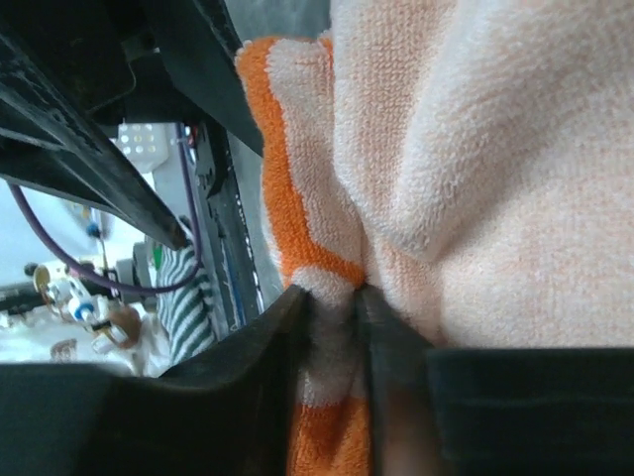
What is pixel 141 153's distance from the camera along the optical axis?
61.4 centimetres

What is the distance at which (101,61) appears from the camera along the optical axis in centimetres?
16.2

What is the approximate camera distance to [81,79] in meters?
0.160

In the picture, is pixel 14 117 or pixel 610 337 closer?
pixel 610 337

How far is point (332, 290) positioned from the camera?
0.125 metres

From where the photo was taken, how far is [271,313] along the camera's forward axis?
10.8 cm

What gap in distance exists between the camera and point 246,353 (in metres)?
0.082

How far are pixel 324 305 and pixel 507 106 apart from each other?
2.89 inches

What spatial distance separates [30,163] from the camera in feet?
0.498

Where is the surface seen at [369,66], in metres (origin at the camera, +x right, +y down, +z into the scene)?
(0.012, -0.040, 0.100)

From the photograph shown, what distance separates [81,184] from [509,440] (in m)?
0.150

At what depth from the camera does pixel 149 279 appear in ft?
3.411

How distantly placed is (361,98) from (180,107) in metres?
0.322

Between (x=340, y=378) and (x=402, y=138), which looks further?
(x=340, y=378)

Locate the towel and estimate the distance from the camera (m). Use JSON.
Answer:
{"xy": [559, 178], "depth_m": 0.083}

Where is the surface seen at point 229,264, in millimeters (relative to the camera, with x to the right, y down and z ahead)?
(-77, 23, 391)

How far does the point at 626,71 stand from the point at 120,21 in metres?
0.168

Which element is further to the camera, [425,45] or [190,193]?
[190,193]
